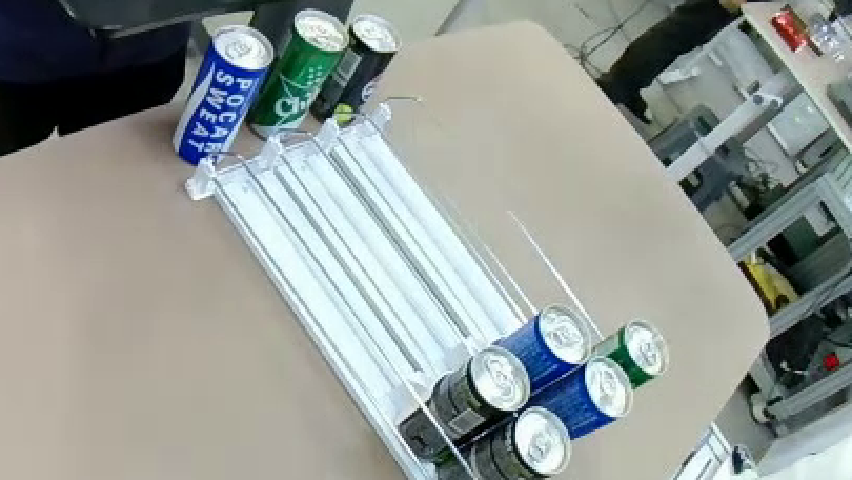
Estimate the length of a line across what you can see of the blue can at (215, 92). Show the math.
True size: about 5.1 cm
Opposite edges: (193, 82), (248, 109)
Size in pixels = sqrt((248 - 193)^2 + (109 - 82)^2) = 61 px
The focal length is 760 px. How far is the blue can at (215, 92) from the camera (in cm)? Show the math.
Depth = focal length * true size / size in pixels = 760 * 5.1 / 61 = 63.5 cm
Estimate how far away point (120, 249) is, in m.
0.608
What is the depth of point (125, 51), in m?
0.880
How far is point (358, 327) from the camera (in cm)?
66.3
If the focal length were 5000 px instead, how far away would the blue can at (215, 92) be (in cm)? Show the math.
Depth = focal length * true size / size in pixels = 5000 * 5.1 / 61 = 418.0 cm
